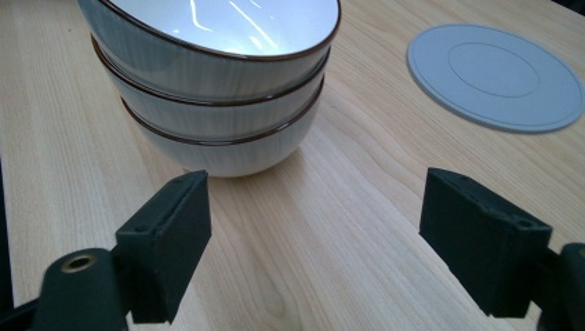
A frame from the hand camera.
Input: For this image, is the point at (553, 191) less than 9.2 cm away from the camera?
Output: No.
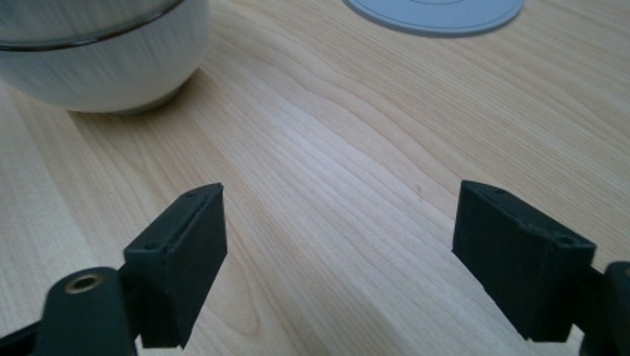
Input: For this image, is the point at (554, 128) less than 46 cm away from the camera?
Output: Yes.
